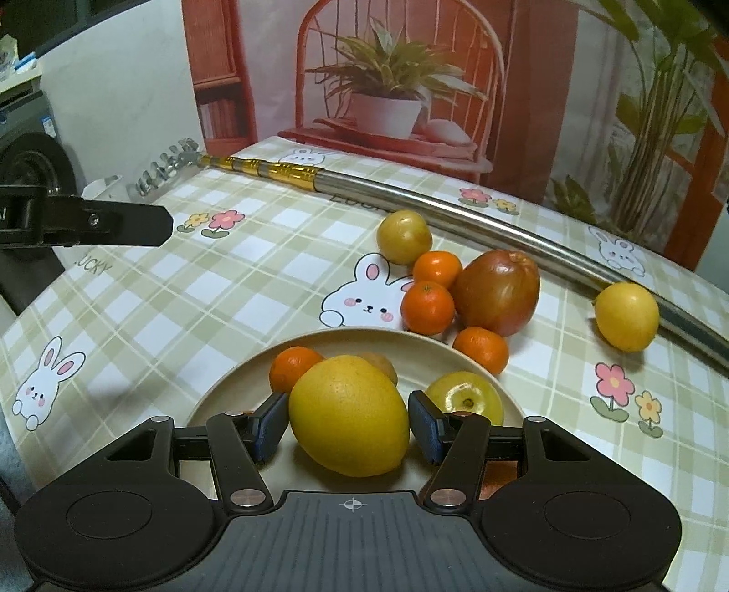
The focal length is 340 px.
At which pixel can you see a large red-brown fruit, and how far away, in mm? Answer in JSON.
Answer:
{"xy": [496, 292], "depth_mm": 214}

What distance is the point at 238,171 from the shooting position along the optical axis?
0.45 meters

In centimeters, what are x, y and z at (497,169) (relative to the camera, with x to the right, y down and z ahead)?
(27.9, -28.7, 56.5)

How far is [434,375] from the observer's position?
0.681 feet

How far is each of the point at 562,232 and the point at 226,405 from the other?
398 mm

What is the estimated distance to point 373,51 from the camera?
0.49m

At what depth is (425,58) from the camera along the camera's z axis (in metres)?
0.47

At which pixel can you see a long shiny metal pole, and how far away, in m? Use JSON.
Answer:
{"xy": [455, 210], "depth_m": 0.319}

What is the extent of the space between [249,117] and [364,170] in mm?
456

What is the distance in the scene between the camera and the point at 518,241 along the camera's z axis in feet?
0.96

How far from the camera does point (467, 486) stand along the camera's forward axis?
6.0cm

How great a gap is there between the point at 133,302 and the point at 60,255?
36.45 inches

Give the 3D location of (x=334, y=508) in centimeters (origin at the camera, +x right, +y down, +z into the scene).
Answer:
(-0.3, 3.5, 5.6)

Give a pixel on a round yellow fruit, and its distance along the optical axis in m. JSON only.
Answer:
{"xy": [404, 237], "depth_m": 0.276}

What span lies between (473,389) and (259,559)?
145mm

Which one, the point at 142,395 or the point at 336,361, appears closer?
the point at 336,361

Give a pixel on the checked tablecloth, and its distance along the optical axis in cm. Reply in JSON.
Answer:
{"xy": [182, 292], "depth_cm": 28.9}

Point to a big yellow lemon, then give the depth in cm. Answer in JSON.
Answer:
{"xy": [349, 414], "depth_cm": 11.7}

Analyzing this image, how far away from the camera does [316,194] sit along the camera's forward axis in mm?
396

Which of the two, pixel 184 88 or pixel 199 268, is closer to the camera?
pixel 199 268

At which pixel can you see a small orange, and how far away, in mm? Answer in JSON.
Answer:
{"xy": [291, 366], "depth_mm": 162}

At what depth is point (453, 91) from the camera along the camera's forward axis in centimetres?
49.2

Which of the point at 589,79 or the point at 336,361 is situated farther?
the point at 589,79
